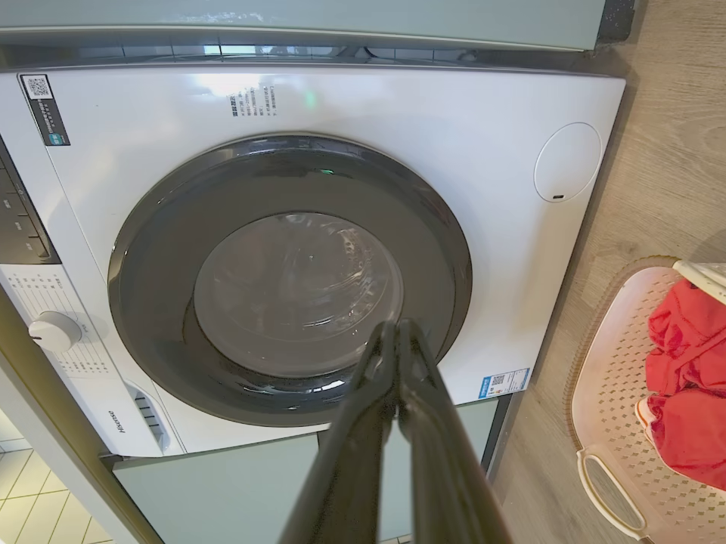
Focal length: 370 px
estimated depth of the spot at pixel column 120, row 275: 0.467 meters.
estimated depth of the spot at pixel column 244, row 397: 0.607 meters.
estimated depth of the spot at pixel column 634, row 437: 0.453 meters.
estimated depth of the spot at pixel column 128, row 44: 0.402 meters.
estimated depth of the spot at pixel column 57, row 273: 0.485 meters.
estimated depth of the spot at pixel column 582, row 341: 0.436 meters.
